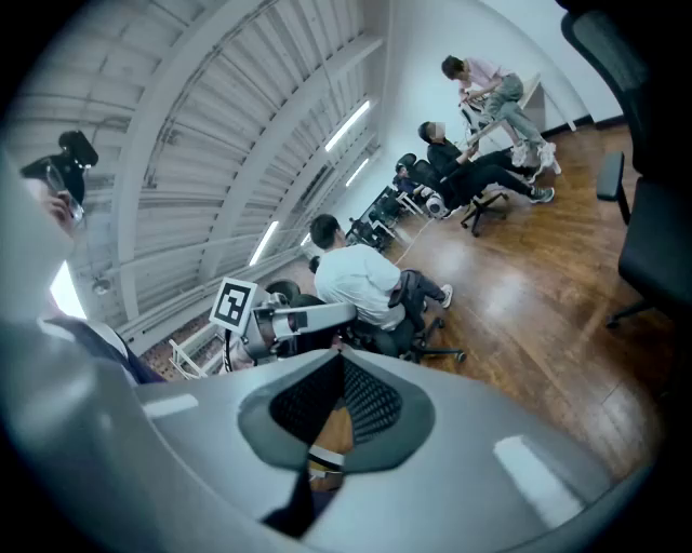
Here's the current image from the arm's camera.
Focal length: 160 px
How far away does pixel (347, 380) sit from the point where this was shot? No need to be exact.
10 centimetres.
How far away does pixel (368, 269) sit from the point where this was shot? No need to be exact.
82 centimetres.
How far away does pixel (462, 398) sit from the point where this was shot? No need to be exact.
5 centimetres.
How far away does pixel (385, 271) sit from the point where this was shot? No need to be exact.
82 centimetres.
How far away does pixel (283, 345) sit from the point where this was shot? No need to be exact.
18 centimetres.
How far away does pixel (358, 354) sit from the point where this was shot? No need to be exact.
10 centimetres.
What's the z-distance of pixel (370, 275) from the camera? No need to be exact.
81 centimetres.
